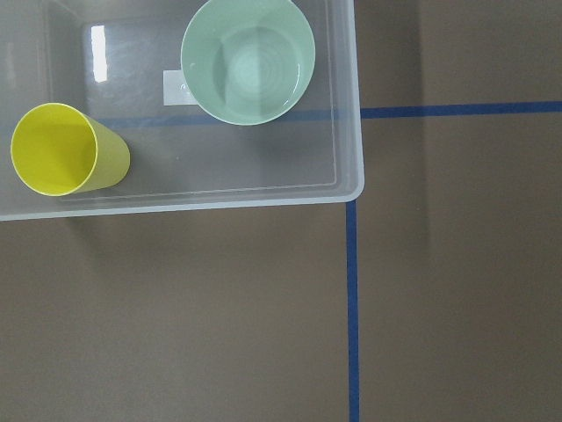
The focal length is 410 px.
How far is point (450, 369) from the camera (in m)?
0.398
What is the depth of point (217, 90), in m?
0.407
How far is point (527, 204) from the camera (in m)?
0.385
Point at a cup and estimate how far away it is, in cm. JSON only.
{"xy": [65, 154], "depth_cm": 39.6}
